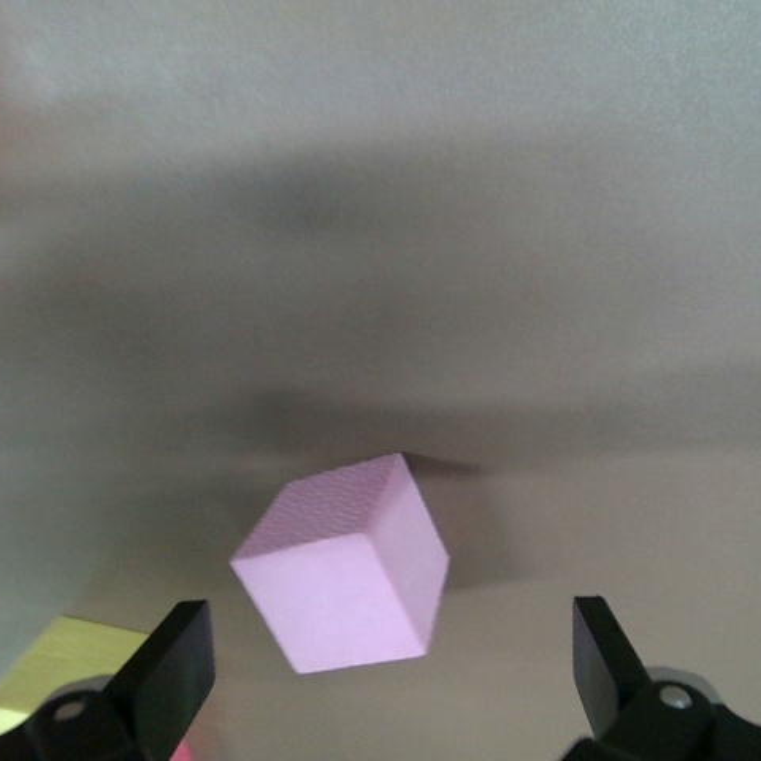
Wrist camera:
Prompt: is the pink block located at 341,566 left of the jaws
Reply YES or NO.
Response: YES

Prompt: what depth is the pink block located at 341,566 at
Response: About 22.8 centimeters

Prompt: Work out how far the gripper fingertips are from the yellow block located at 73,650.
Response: About 27.8 centimeters

